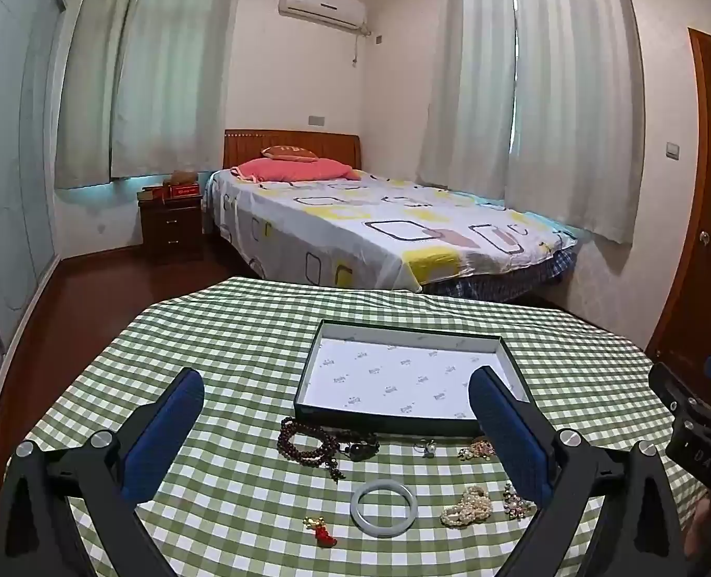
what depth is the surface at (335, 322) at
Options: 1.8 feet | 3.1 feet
1.8 feet
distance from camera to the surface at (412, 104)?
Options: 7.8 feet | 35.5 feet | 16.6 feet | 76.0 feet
7.8 feet
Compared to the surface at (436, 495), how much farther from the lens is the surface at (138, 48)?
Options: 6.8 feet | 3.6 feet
3.6 feet
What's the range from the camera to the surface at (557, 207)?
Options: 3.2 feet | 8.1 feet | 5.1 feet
5.1 feet
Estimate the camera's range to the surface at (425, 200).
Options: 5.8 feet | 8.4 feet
5.8 feet
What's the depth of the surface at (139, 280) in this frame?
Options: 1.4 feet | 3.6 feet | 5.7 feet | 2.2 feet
5.7 feet
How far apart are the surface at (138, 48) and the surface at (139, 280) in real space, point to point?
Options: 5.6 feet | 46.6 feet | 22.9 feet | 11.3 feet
5.6 feet
